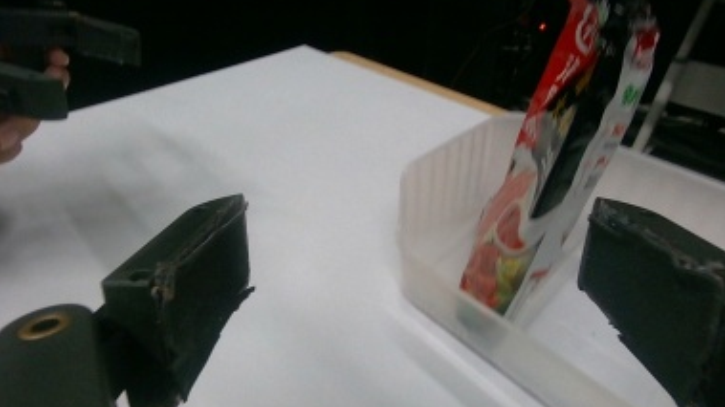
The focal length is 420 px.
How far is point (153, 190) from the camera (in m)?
0.38
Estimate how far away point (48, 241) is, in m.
0.33
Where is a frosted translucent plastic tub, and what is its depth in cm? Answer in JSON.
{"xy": [601, 394], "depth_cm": 18.5}
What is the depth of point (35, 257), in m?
0.31
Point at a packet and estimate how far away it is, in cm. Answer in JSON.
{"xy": [592, 86], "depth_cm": 15.7}
